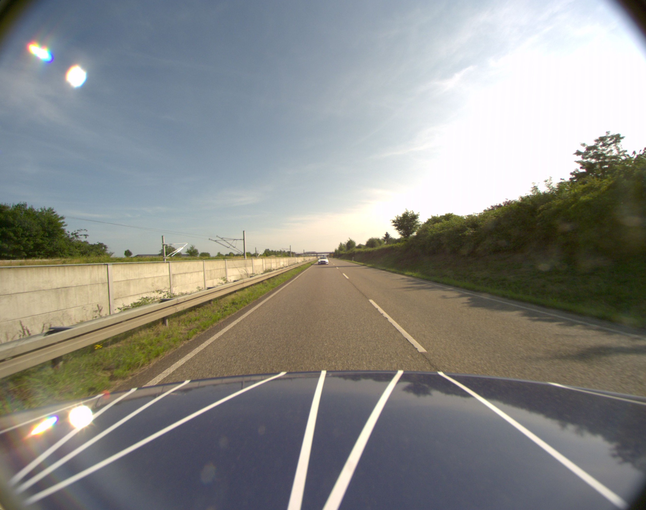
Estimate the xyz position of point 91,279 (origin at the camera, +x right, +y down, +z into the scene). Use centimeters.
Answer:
(-1216, 112, 1183)

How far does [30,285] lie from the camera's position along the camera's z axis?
30.9 feet

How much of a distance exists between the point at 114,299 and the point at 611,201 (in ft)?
77.0

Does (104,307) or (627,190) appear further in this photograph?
(104,307)

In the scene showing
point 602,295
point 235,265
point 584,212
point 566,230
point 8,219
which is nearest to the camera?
point 602,295

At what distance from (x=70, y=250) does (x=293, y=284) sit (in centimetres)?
5927

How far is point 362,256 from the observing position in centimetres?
5677

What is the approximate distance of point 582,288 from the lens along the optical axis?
24.2ft

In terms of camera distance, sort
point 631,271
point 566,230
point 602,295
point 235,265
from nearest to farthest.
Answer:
point 602,295
point 631,271
point 566,230
point 235,265

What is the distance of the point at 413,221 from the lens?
1373 inches

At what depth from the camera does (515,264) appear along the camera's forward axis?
11608 millimetres

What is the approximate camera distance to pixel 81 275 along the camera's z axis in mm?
11407

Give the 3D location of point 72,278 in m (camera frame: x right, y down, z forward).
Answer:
(-12.17, 1.01, 10.97)

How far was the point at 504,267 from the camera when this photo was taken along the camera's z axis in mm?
11867

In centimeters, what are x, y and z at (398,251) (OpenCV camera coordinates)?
(1123, -94, 3423)

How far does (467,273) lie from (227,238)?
108ft

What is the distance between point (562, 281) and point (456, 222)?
13.9 meters

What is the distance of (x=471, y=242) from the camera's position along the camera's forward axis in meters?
17.3

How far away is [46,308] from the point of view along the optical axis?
986 centimetres

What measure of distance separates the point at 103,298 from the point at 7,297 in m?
3.79

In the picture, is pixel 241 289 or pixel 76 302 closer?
pixel 241 289

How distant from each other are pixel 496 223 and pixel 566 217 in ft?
15.9
